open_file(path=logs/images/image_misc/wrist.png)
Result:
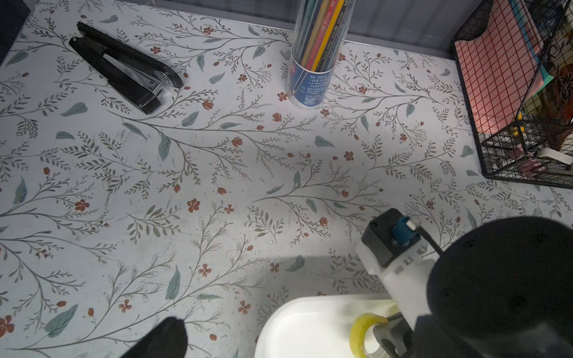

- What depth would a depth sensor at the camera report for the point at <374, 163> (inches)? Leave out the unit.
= 15.0
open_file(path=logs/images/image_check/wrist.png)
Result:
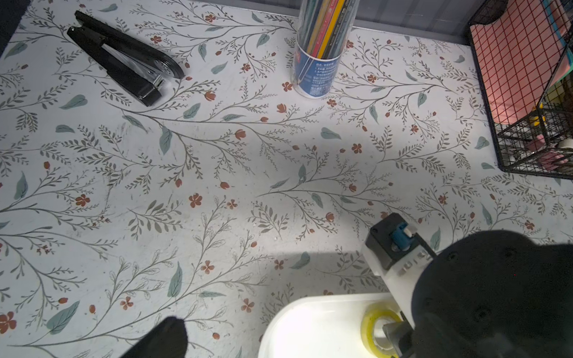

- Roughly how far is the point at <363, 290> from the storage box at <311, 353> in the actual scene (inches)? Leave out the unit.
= 3.6
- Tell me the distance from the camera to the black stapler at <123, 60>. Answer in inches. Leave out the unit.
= 13.8
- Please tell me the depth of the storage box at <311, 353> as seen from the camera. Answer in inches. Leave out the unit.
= 10.2
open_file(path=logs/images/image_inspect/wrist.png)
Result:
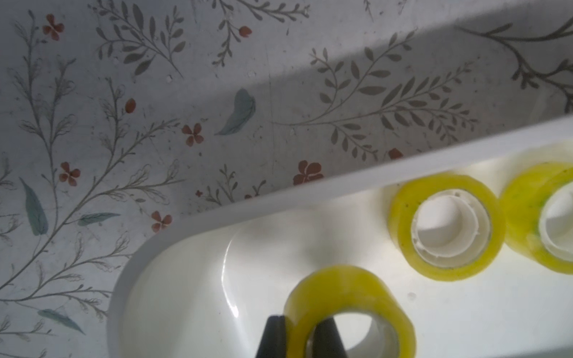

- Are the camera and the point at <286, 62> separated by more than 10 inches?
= No
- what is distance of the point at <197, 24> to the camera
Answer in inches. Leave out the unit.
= 5.2
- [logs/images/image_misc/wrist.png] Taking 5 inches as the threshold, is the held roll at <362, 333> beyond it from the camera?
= Yes
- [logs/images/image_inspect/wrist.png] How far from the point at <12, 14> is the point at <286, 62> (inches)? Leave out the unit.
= 6.1
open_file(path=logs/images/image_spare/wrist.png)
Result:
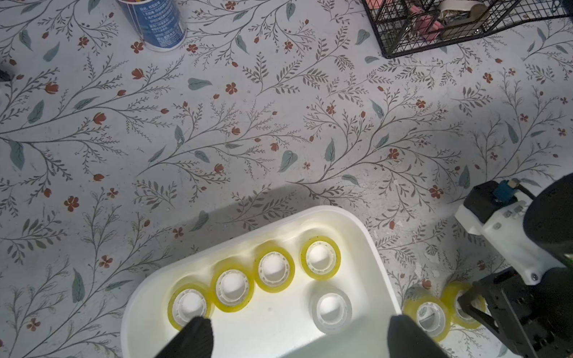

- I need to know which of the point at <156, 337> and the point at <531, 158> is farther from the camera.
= point at <531, 158>
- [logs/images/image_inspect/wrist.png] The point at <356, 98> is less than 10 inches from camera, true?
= Yes
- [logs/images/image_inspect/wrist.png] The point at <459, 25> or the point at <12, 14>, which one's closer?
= point at <459, 25>
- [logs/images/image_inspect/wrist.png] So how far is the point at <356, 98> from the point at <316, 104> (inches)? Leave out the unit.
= 0.8
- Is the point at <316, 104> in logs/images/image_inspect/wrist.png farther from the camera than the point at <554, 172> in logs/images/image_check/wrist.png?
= No
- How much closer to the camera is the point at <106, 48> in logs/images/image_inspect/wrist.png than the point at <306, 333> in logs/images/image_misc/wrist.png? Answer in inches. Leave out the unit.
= 5.3
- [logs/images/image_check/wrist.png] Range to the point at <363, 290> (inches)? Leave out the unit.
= 11.4
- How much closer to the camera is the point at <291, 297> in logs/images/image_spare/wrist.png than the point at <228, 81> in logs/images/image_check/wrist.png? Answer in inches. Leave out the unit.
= 3.9
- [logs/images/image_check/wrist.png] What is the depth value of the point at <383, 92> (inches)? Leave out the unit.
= 16.0
